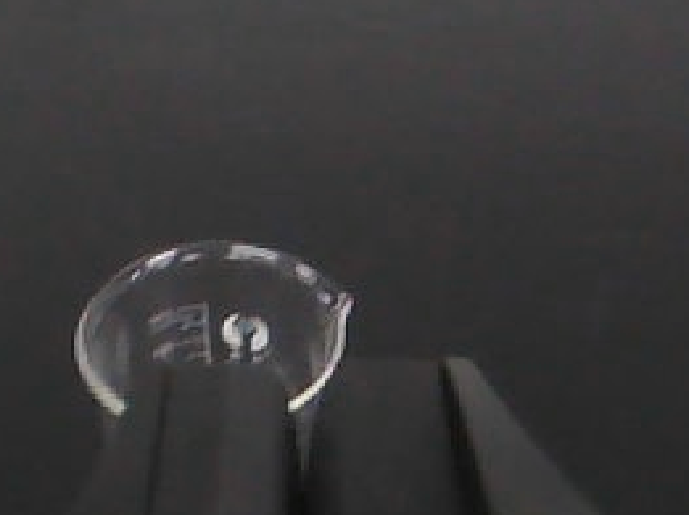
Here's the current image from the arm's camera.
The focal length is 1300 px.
Point (518, 342) or point (72, 165), which one's closer?
=> point (518, 342)
Say whether point (201, 254) sits closer to the lens than point (384, 157) does. Answer yes or no.
=> Yes
Give me the depth of point (405, 172). Report lengths in centimeters.
=> 58.8
What's the distance from my viewpoint to point (207, 225), in centimeters?
=> 55.7
Could you tell me how far apart point (270, 215) and point (384, 157) really are, in centimeters?
=> 6.6
